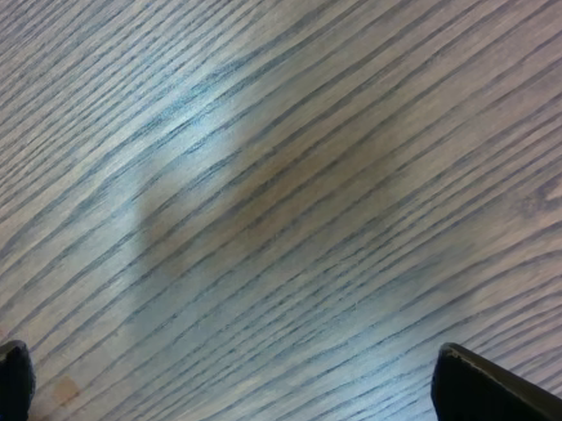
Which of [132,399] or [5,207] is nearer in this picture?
[5,207]

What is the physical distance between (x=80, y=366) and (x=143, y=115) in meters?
0.122

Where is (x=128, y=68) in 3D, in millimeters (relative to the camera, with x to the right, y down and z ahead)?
(-63, -59, 166)

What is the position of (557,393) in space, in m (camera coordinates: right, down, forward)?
(0.127, 0.085, 0.208)

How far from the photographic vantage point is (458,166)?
18.5 cm

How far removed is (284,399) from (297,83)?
14.4cm

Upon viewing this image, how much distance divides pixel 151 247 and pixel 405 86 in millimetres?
127

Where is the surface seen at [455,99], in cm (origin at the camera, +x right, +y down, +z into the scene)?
(7.1, -4.5, 18.0)

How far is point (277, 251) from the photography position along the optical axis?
7.30 inches

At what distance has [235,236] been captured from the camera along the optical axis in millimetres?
183

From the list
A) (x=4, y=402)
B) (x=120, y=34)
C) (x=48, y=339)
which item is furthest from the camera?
(x=48, y=339)

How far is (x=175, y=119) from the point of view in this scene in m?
0.171

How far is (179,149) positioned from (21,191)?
73 millimetres

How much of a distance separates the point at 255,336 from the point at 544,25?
0.175 meters

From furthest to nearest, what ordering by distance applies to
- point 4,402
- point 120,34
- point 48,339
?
point 48,339, point 120,34, point 4,402

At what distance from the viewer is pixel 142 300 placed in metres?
0.185

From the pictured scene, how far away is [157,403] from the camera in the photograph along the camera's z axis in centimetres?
19.4

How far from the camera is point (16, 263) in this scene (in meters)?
0.177

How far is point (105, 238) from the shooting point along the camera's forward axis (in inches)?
7.01

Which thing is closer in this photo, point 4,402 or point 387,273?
point 4,402

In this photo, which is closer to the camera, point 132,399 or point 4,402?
point 4,402

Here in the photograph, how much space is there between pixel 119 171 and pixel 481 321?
174mm

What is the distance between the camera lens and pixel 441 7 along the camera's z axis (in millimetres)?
173
